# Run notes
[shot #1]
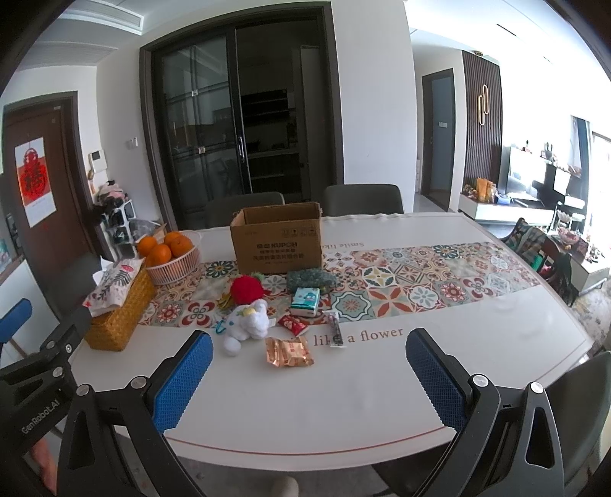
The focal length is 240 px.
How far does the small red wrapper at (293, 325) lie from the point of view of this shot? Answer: Looking through the camera, the small red wrapper at (293, 325) is about 463 millimetres away.
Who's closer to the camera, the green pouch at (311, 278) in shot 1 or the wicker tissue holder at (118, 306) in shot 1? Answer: Of the green pouch at (311, 278) in shot 1 and the wicker tissue holder at (118, 306) in shot 1, the camera is closer to the wicker tissue holder.
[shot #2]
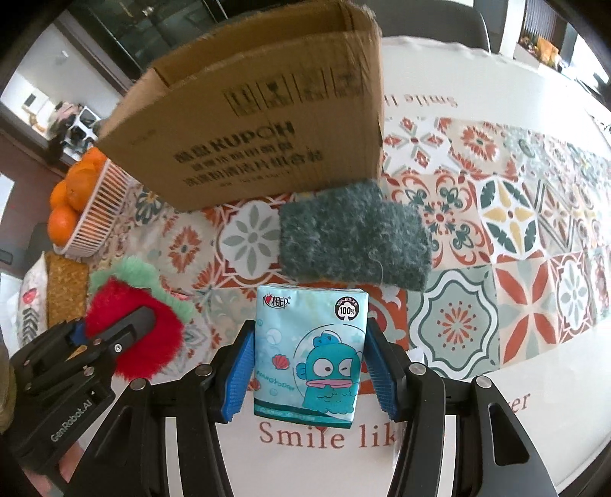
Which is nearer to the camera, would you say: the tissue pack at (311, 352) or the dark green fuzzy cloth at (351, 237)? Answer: In this photo, of the tissue pack at (311, 352) and the dark green fuzzy cloth at (351, 237), the one closer to the camera is the tissue pack.
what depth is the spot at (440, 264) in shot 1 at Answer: From the lens, the spot at (440, 264) in shot 1 is about 628 millimetres away.
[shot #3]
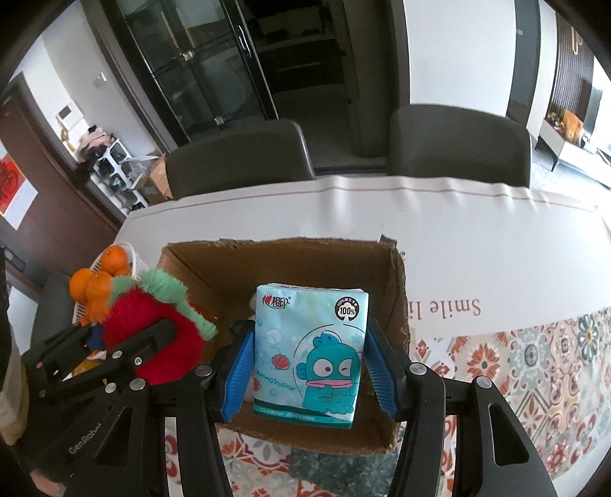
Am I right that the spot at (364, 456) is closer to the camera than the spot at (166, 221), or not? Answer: Yes.
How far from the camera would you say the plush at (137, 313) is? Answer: The estimated depth of the plush at (137, 313) from the camera is 121 millimetres.
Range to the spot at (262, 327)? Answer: Along the camera's viewing axis, the spot at (262, 327) is 105 millimetres out.
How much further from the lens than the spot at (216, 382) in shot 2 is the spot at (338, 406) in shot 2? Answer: The additional distance from the camera to the spot at (338, 406) in shot 2, beyond the spot at (216, 382) in shot 2, is 25 millimetres.
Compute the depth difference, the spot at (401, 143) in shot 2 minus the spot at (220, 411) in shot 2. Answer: Along the optical axis, the spot at (401, 143) in shot 2 is offset behind the spot at (220, 411) in shot 2 by 163 millimetres.
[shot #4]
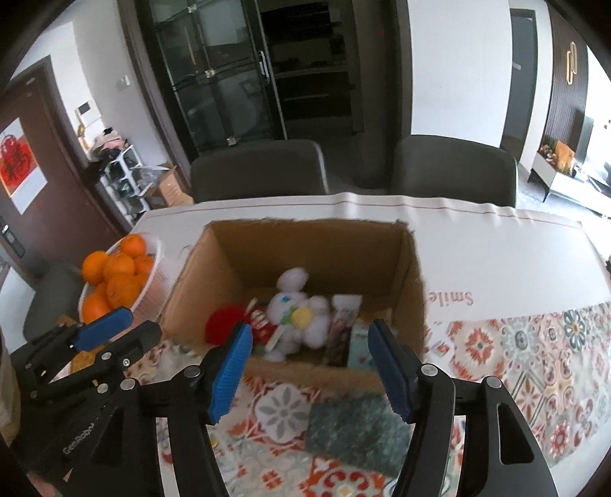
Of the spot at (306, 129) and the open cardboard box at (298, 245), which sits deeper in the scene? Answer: In terms of distance to the camera, between the spot at (306, 129) and the open cardboard box at (298, 245) the larger belongs to the spot at (306, 129).
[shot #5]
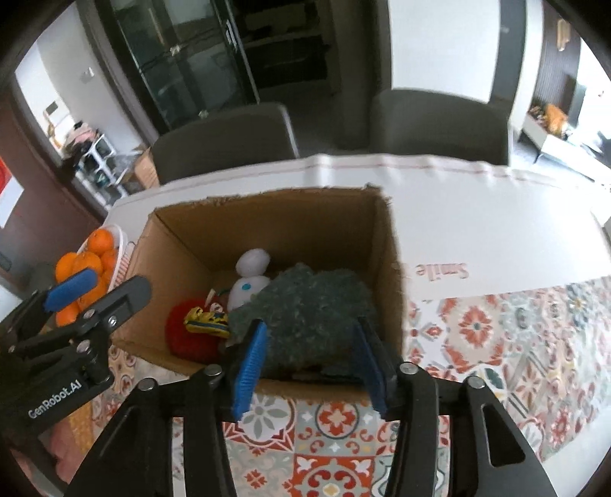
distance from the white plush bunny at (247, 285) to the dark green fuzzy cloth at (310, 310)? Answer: The direct distance between the white plush bunny at (247, 285) and the dark green fuzzy cloth at (310, 310) works out to 95 millimetres.
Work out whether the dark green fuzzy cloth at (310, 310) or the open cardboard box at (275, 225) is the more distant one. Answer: Of the dark green fuzzy cloth at (310, 310) and the open cardboard box at (275, 225), the more distant from the viewpoint is the open cardboard box.
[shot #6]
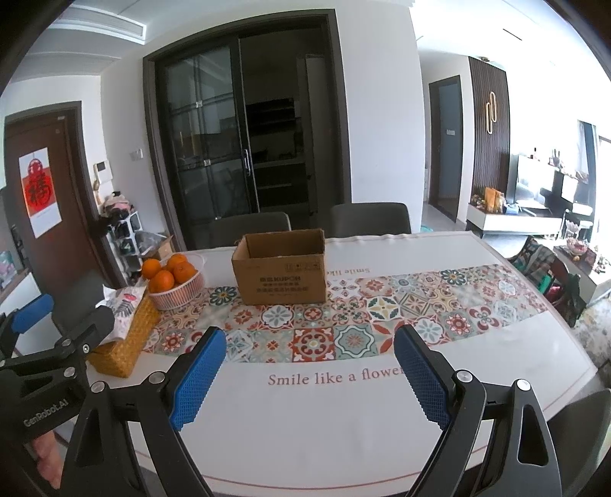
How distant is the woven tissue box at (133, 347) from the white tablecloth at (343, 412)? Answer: In the real scene, the white tablecloth at (343, 412) and the woven tissue box at (133, 347) are separated by 529 millimetres, point to point.
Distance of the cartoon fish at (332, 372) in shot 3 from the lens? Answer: The camera sees the cartoon fish at (332, 372) in shot 3 at a depth of 99 millimetres.
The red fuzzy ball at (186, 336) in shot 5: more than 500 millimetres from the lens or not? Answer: No.
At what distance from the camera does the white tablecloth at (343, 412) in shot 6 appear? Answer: The estimated depth of the white tablecloth at (343, 412) in shot 6 from the camera is 356 millimetres.
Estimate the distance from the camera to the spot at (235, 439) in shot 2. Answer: The distance between the lens and the spot at (235, 439) in shot 2 is 183 millimetres.
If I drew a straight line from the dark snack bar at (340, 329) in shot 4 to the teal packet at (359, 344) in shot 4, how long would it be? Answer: The distance separating the dark snack bar at (340, 329) in shot 4 and the teal packet at (359, 344) in shot 4 is roughly 33 millimetres.
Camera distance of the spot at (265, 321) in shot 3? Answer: The range from the camera to the spot at (265, 321) in shot 3 is 105 millimetres.
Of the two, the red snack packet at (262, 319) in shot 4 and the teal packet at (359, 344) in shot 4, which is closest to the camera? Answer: Between the teal packet at (359, 344) in shot 4 and the red snack packet at (262, 319) in shot 4, the nearer to the camera turns out to be the teal packet.
